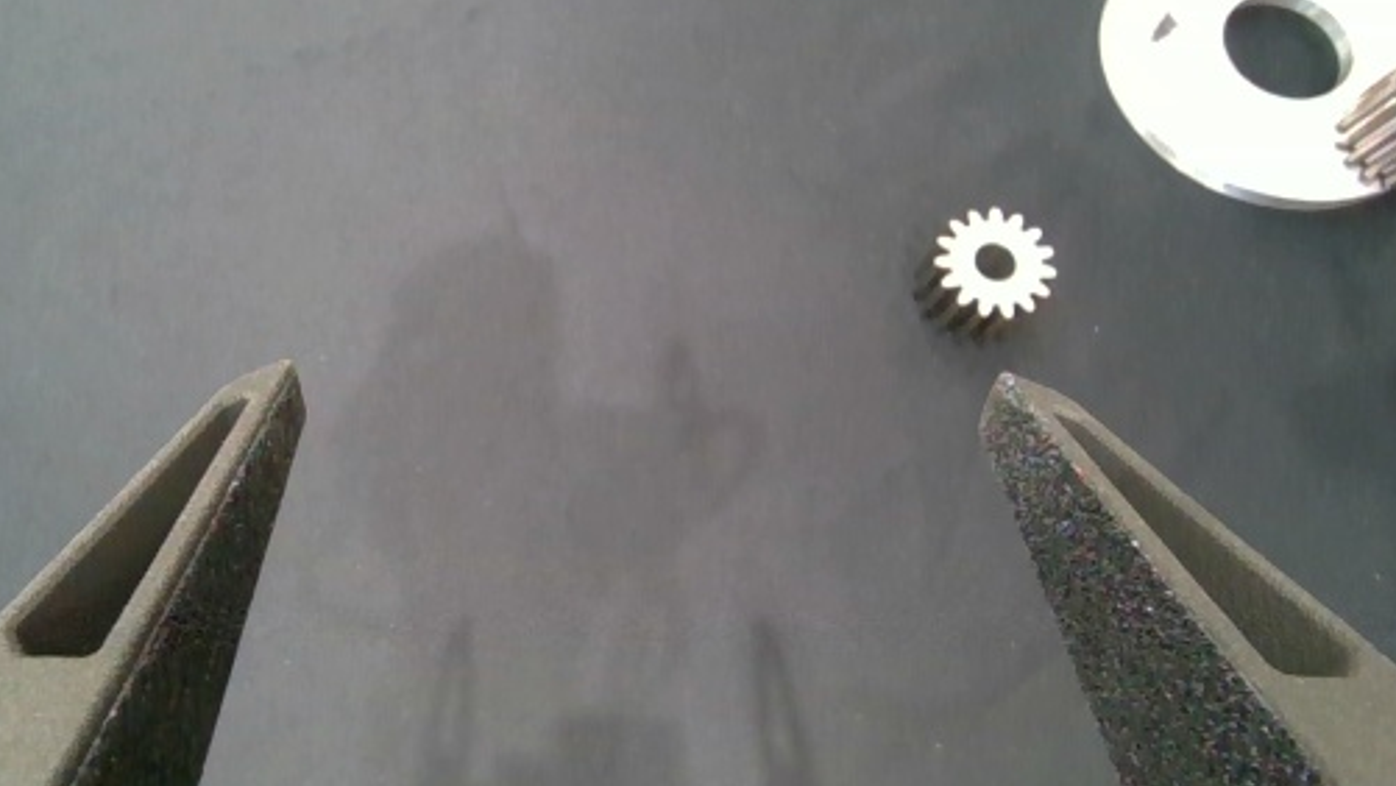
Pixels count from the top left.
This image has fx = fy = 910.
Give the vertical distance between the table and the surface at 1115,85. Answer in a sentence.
Its height is 0mm.
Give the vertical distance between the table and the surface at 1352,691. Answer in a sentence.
It's 242mm up.
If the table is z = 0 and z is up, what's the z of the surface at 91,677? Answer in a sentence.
Its height is 245mm.
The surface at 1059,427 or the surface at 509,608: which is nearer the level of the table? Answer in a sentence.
It's the surface at 509,608.
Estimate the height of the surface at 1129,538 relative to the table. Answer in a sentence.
Its height is 229mm.
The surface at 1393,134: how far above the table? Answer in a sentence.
It's 28mm up.
